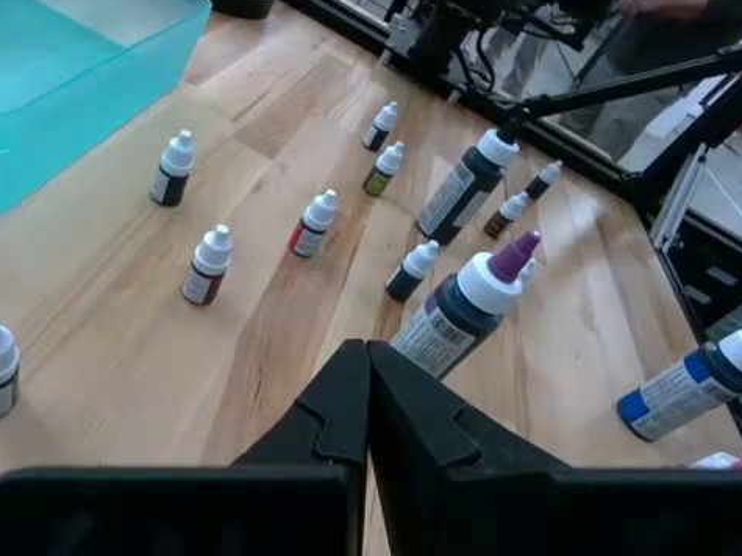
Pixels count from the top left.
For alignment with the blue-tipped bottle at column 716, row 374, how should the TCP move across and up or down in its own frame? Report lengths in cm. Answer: right 23.3 centimetres, down 10.6 centimetres
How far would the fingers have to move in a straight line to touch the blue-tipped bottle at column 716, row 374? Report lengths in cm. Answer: 31.2 centimetres
